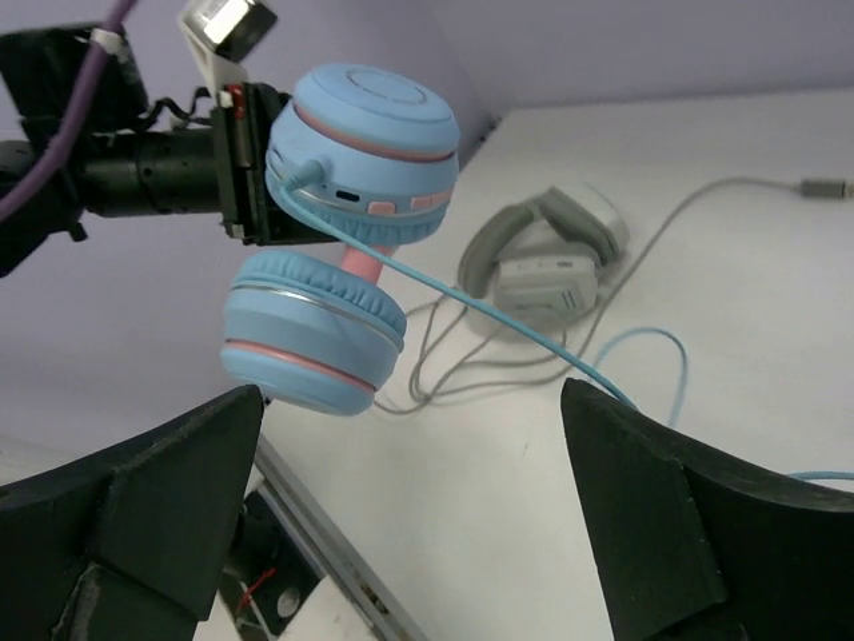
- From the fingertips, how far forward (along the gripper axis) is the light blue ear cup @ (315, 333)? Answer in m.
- 0.050m ahead.
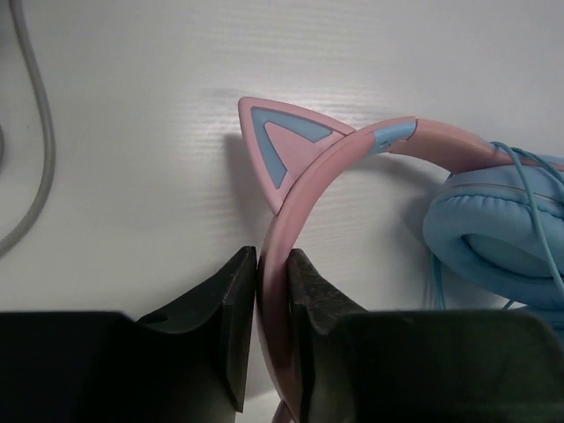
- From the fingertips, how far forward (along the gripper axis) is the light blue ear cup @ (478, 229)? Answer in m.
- 0.011m ahead.
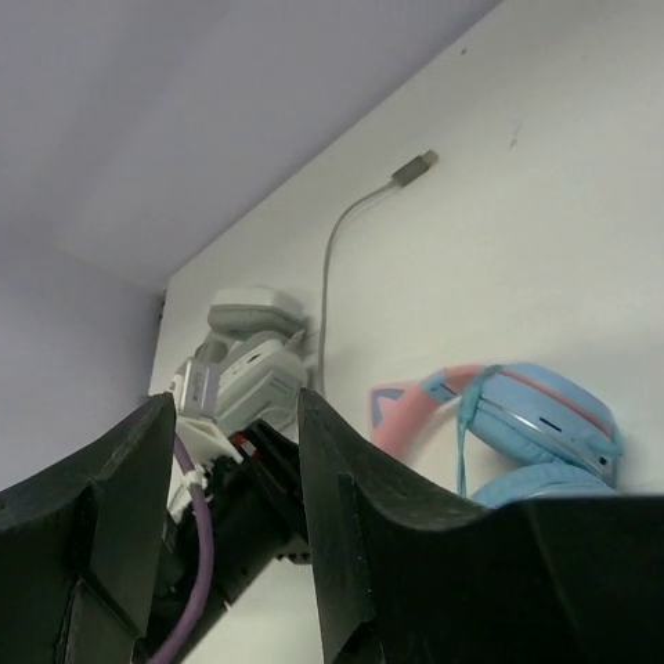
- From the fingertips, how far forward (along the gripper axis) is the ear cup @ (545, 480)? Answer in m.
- 0.037m ahead.
